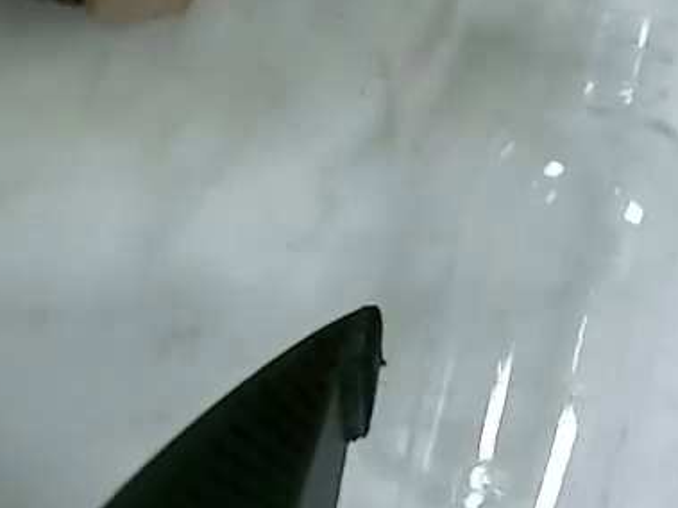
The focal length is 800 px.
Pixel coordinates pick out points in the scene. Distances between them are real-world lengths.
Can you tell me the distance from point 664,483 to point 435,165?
3.66 inches

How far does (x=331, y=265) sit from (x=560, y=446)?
0.07m

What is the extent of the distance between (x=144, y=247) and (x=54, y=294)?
21mm

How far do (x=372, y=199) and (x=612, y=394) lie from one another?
0.07 m

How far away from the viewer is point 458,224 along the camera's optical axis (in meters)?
0.17

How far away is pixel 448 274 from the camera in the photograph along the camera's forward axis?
6.77 inches

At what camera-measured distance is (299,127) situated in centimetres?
16.6

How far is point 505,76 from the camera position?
16.2 centimetres

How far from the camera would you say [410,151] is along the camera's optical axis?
0.17 metres

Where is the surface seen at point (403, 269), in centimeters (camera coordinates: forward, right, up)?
(17.2, 1.4, -0.3)

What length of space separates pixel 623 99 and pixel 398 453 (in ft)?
0.30

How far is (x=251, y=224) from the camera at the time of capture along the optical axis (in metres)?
0.17

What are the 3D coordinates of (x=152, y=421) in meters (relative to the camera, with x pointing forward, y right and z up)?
(0.182, -0.040, -0.036)

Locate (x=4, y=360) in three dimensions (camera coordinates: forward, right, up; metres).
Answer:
(0.180, -0.069, -0.022)

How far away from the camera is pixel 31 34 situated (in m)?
0.17

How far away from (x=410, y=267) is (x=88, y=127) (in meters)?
0.07

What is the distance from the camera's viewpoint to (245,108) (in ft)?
0.54

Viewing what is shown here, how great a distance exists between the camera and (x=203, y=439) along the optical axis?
10.6cm
